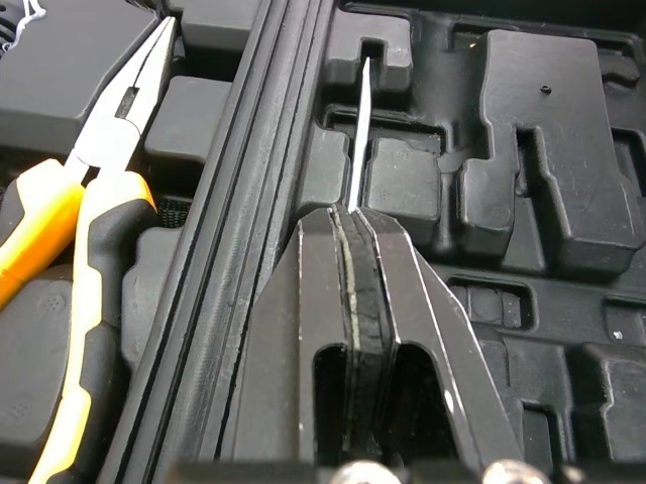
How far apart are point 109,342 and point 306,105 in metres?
0.090

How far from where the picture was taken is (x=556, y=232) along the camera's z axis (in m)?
0.117

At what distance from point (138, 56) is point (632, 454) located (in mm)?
188

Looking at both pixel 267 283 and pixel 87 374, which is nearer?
pixel 267 283

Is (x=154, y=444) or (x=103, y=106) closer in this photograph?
(x=154, y=444)

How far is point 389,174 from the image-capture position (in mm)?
121

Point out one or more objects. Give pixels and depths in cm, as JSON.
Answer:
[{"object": "thin metal rod", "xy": [359, 130], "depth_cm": 13.6}]

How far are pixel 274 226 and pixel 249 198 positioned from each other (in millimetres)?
12

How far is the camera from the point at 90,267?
9.9 cm

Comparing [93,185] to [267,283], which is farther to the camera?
[93,185]

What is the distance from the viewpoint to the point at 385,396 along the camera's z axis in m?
0.060

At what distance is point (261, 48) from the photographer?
0.457 ft

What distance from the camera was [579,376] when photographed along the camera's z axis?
0.336ft

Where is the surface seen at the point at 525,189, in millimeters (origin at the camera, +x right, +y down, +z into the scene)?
(67, -16, 131)

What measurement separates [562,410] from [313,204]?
0.086 metres

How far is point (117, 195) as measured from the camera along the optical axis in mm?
109

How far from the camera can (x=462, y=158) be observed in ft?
0.449

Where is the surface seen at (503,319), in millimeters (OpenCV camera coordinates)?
(52, 23, 114)
